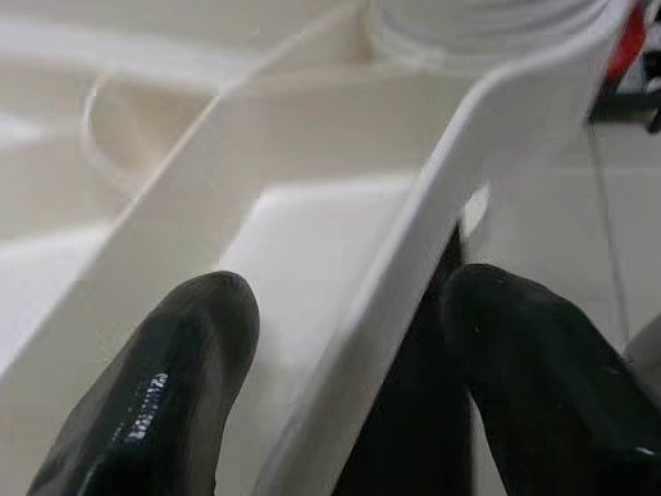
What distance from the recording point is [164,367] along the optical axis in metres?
0.063

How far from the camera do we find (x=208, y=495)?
0.066m

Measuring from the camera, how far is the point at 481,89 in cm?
11.7

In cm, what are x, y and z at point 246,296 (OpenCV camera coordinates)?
(-1.5, 0.9, 9.1)

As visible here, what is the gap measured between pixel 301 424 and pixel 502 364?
0.036m

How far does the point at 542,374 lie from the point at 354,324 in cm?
3.7

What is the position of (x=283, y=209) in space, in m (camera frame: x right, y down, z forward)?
(-0.014, -0.011, 0.154)

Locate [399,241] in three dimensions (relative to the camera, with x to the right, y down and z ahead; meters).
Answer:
(0.014, -0.001, 0.109)

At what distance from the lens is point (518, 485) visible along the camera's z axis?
2.82 inches

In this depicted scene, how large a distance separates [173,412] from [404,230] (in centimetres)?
6.6

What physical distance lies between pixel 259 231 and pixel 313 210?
0.017 m

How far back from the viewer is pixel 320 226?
5.83 inches

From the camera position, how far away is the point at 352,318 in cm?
9.8

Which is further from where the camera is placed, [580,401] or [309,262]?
[309,262]

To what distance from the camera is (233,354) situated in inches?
3.23

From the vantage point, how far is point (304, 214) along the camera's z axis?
15.2 cm

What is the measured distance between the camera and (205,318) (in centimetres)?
7.6

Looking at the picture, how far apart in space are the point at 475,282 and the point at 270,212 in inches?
3.16

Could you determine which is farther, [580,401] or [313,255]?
[313,255]
